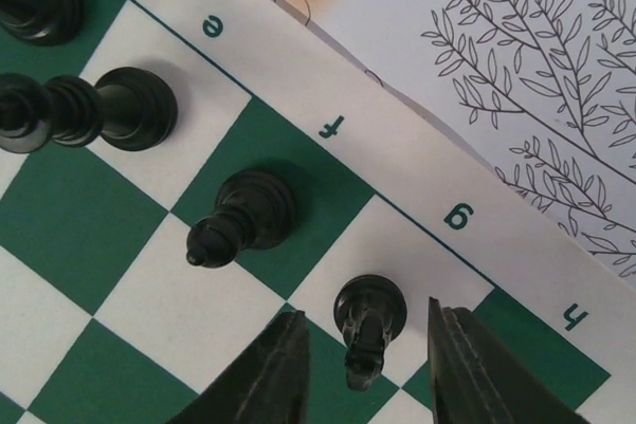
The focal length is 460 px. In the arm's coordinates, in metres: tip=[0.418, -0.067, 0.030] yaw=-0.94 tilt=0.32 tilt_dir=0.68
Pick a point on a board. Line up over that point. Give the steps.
Board: pixel (77, 223)
Where the gripper would land: (377, 335)
Offset right in the picture ≈ -0.077 m
Offset up in the picture ≈ 0.019 m
Picture right, in the arm's axes = (cos(yaw), sin(yaw)) = (cos(-0.94), sin(-0.94)) = (0.590, -0.808)
Picture up, in the arm's axes = (-sin(yaw), cos(yaw)) = (0.808, 0.590)
Move = offset right * picture right + offset up * picture up = -0.077 * (0.590, -0.808) + 0.019 * (0.808, 0.590) = (-0.030, 0.073) m
New position = tip + move = (0.418, -0.067) + (-0.030, 0.073) = (0.388, 0.006) m
Length of the move = sqrt((-0.030)^2 + 0.073^2) = 0.079 m
Lined up before moving (within 0.02 m)? 0.079 >= 0.02, so no
